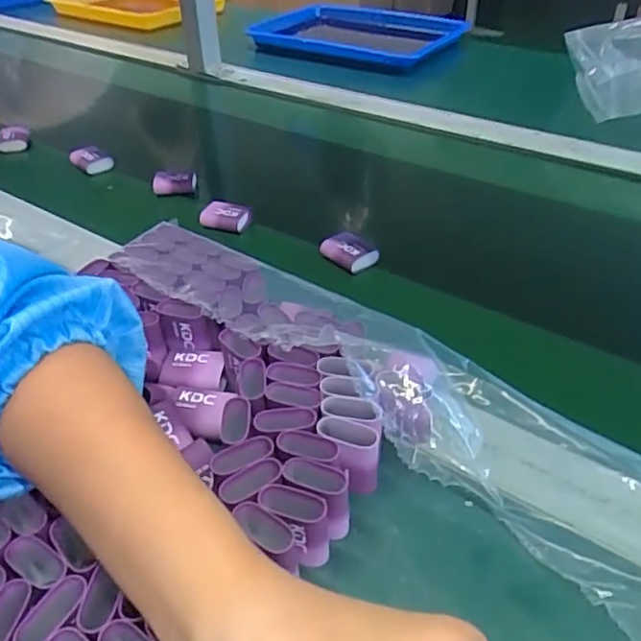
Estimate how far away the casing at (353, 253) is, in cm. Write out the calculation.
Edge pixels: (326, 238), (373, 265)
Real size ≈ 4.8 cm
Size in the image = √((373 - 326)² + (265 - 238)²) = 54 px
Focal length ≈ 610 px
Depth = focal length · real size / size in the image = 610 · 4.8 / 54 = 54.2 cm
